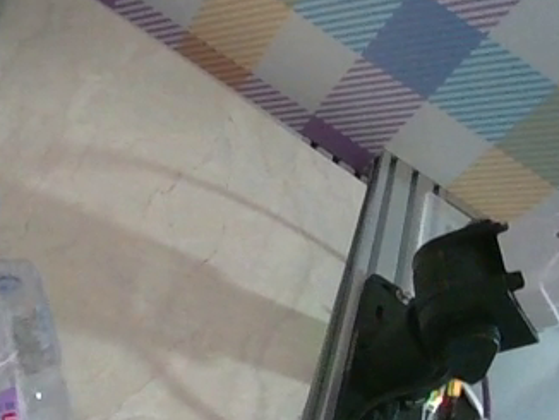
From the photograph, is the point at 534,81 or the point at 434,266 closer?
the point at 434,266

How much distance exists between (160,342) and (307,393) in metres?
0.123

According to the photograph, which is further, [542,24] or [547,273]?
[542,24]

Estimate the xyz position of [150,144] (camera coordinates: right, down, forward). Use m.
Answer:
(-0.115, -0.058, 0.594)

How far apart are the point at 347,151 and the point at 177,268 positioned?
1.182ft

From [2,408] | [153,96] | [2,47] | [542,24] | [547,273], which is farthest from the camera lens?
[542,24]

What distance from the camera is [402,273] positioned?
67.8cm

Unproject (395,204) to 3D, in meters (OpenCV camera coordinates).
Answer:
(0.120, -0.004, 0.751)

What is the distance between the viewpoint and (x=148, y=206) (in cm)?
54.4

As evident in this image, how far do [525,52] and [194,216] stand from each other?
38.1 centimetres

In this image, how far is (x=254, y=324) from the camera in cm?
52.6

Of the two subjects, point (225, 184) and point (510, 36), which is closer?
point (225, 184)

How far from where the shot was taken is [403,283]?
66.7cm

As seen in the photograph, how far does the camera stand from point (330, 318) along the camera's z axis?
0.579 meters

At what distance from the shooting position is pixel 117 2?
0.775 meters

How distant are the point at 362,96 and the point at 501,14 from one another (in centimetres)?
15.7

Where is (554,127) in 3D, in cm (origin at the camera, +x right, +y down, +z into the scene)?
(28.1, -8.4, 76.0)

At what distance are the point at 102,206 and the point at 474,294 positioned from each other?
0.275 metres

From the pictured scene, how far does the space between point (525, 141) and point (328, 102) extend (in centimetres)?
21.2

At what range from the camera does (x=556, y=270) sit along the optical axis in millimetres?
450

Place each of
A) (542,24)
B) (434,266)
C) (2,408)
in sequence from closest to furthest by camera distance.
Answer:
1. (2,408)
2. (434,266)
3. (542,24)

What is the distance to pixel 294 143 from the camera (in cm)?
71.9

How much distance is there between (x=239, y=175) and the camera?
63.5 cm
